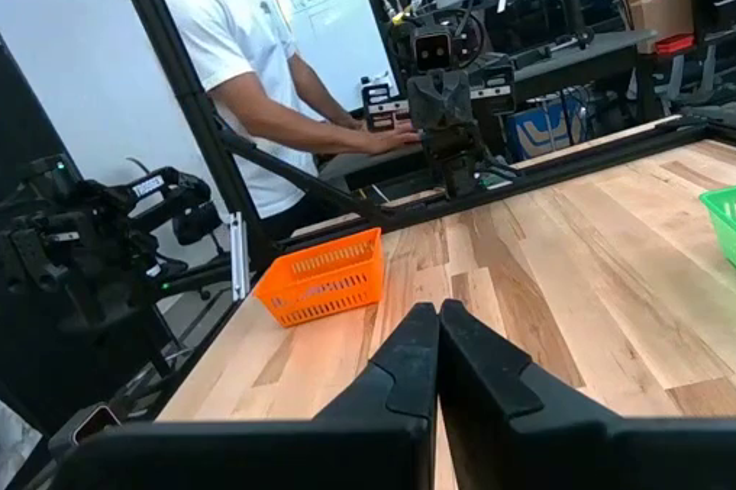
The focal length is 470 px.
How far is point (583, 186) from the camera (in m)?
0.682
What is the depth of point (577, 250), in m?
0.514
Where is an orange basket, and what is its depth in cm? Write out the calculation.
Pixel: (320, 281)
Opposite edges: (260, 298), (381, 263)
Span in pixels = √((381 − 260)² + (298 − 263)²) = 126 px
Physical span ≈ 14.9 cm
Distance from the camera = focal length × physical span ÷ span in pixels = 470 × 14.9 ÷ 126 = 55.6 cm
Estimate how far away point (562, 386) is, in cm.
6.7
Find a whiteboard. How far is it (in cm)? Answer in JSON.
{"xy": [326, 10], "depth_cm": 285.8}
